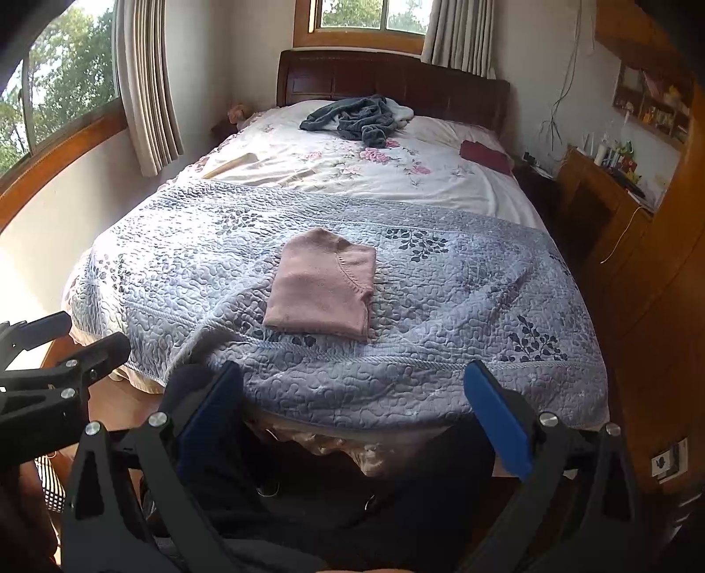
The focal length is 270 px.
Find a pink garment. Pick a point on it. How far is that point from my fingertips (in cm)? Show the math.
Where the fingertips would meet: at (356, 363), depth ≈ 12.9 cm
Pink garment: at (324, 287), depth ≈ 58.6 cm
Forward = object depth − fingertip depth = 58.6 − 12.9 = 45.7 cm
Right of the fingertips ≈ -6.6 cm
Down from the fingertips ≈ -3.9 cm
Total distance = √(forward² + right² + down²) = √(45.7² + (-6.6)² + (-3.9)²) = 46.3 cm
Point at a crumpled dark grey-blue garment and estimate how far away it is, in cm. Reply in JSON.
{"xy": [357, 117], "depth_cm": 141.3}
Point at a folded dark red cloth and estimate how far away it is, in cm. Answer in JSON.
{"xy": [484, 157], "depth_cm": 137.4}
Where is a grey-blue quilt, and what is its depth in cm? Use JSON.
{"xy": [463, 308], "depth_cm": 60.4}
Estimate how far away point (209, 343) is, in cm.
51.4
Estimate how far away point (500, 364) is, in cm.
52.0
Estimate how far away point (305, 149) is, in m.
1.253
